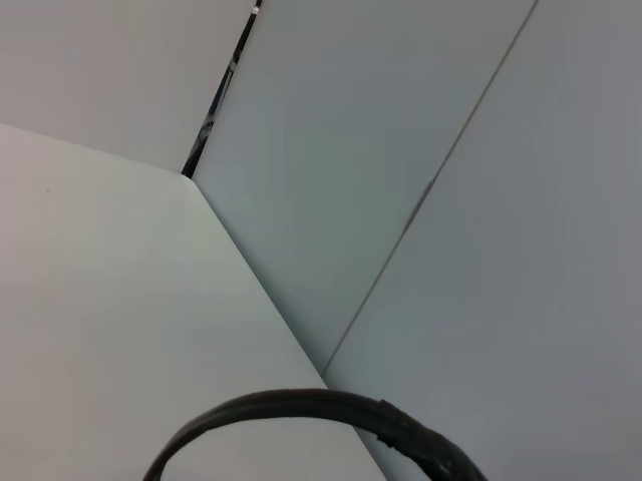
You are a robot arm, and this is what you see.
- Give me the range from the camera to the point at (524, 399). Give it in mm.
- It's about 409 millimeters away.
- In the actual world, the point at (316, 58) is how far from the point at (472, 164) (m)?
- The distance is about 0.263 meters.
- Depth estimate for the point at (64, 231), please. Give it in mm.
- The depth is 563 millimeters.
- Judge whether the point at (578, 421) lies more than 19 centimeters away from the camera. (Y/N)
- Y
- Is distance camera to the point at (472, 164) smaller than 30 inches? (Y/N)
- Y
